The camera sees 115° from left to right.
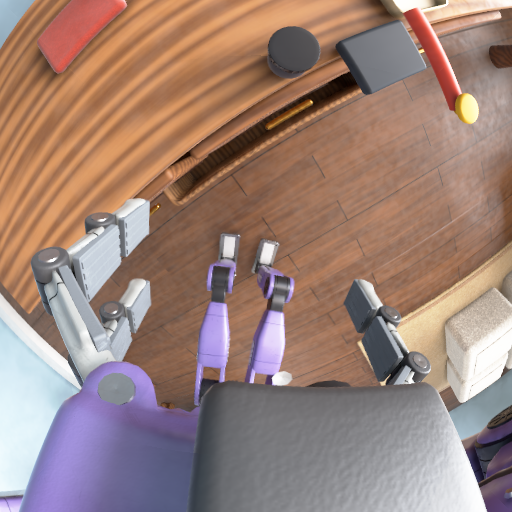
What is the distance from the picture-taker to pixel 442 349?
184.0 centimetres

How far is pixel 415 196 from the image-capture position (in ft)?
3.924

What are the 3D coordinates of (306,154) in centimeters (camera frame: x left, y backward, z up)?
(-23.6, -111.2, 47.4)

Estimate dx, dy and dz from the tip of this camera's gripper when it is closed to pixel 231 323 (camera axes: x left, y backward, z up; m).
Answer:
(0.157, -1.456, -0.425)

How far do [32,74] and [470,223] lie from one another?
2.121m

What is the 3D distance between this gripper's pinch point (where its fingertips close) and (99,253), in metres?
0.090

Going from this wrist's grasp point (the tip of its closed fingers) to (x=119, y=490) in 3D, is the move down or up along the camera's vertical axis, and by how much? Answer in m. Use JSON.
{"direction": "down", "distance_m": 0.022}

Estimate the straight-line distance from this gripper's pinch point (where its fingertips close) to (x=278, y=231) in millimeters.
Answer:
1163

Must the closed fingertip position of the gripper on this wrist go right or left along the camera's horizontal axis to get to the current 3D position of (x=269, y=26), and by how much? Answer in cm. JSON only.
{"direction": "right", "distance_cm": 2.3}

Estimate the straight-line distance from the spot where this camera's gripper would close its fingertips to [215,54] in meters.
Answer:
0.366

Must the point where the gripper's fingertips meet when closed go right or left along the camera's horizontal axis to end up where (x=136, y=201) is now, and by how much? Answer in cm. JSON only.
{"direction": "left", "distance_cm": 6.0}

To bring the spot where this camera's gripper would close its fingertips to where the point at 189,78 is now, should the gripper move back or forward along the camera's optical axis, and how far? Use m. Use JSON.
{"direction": "forward", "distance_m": 0.172}

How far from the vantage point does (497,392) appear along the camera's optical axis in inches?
94.64

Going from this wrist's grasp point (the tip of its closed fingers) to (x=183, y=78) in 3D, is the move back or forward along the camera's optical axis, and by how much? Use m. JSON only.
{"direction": "forward", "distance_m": 0.172}

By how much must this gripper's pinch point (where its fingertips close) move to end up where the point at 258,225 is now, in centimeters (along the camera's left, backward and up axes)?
(-1.5, -113.2, 16.6)

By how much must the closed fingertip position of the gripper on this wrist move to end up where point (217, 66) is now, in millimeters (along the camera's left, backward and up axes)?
(58, -165, 307)

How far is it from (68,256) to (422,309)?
2.010 m

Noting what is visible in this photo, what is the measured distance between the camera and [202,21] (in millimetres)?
277

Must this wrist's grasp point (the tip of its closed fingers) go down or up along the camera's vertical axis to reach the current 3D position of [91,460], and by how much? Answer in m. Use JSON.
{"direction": "down", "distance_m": 0.019}

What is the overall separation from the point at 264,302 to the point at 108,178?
4.083ft
